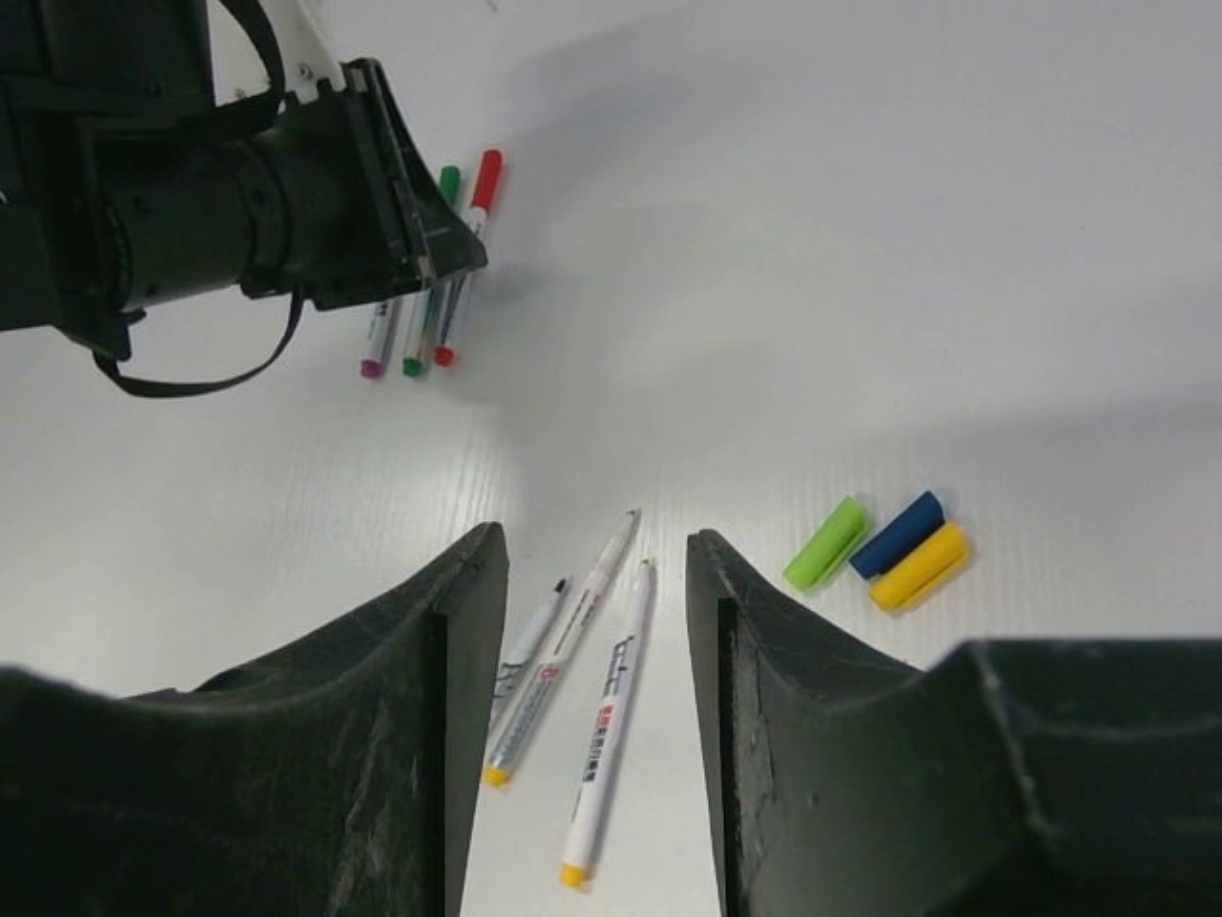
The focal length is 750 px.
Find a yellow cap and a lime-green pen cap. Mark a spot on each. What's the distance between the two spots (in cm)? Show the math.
Yellow cap: pixel (944, 553), depth ≈ 28.2 cm
Lime-green pen cap: pixel (846, 526), depth ≈ 29.9 cm
Offset in the image plane ≈ 3.3 cm
Depth offset = 29.9 - 28.2 = 1.7 cm
Distance = √(offset in the image plane² + depth offset²) = √(3.3² + 1.7²) = 3.7 cm
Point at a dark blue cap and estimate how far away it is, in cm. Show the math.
Location: (923, 516)
Edges: (860, 572), (938, 504)
Span in pixels = √((938 - 860)² + (572 - 504)²) = 103 px
Actual span ≈ 4.0 cm
Depth = focal length × actual span / span in pixels = 750 × 4.0 / 103 = 29.1 cm
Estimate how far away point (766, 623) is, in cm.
9.3
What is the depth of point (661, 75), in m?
0.439
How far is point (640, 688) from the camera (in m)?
0.311
